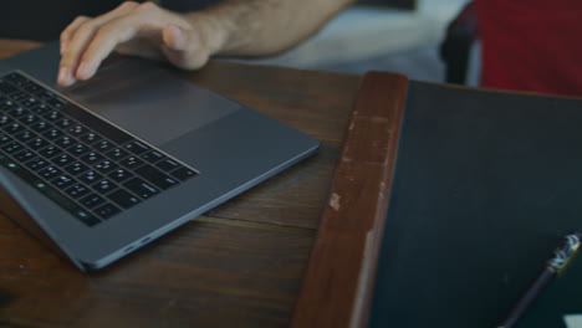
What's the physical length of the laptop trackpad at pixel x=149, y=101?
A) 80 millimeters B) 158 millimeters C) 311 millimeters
B
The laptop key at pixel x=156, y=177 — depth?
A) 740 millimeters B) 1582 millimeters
A
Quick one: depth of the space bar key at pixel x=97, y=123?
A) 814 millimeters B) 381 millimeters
A
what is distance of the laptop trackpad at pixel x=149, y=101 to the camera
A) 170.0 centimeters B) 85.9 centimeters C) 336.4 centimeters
B
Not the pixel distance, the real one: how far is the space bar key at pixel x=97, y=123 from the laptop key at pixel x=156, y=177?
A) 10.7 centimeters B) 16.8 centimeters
A
